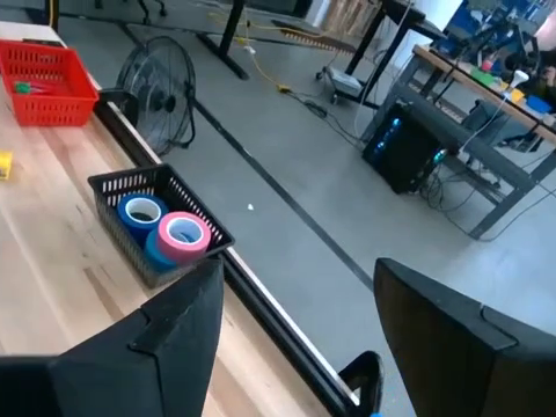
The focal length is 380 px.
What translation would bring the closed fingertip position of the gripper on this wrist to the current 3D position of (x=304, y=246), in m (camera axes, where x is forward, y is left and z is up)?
(1.840, -0.126, -0.176)

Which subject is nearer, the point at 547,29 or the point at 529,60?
the point at 529,60

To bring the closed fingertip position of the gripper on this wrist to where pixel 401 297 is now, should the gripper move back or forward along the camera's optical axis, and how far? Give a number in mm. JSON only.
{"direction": "back", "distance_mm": 21}

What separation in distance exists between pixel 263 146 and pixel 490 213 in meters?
1.783

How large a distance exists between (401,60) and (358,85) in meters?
0.455

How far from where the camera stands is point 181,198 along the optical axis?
0.495 meters

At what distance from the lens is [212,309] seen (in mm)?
90

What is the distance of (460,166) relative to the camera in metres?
3.081

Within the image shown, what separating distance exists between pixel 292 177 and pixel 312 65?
2.372 metres

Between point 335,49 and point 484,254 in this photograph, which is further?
point 335,49

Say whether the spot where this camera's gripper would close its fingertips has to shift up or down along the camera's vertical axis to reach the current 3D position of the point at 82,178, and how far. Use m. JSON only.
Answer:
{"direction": "up", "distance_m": 0.058}

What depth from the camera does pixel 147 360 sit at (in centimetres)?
5.5

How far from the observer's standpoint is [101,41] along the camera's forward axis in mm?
2595

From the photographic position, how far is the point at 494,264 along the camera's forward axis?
265.7 cm

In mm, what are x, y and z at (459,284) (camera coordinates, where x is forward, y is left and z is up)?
(2299, -1102, -462)

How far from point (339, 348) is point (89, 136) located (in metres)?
1.339

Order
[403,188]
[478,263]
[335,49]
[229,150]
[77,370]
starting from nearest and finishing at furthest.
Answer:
1. [77,370]
2. [229,150]
3. [478,263]
4. [403,188]
5. [335,49]

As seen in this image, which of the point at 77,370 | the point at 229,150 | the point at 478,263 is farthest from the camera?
the point at 478,263

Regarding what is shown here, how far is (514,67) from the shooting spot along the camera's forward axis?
2.746 meters

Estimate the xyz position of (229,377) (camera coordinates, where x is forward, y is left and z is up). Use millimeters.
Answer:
(385, 50, -174)

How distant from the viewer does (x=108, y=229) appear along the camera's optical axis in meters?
0.447

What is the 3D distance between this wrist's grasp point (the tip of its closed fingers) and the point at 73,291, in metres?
0.354

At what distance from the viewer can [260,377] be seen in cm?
39.8

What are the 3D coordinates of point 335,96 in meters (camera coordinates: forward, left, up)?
(3.792, -0.575, 1.128)

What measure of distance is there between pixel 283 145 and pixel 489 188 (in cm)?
173.2

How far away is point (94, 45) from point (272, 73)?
1649mm

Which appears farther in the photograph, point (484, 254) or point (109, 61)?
point (484, 254)
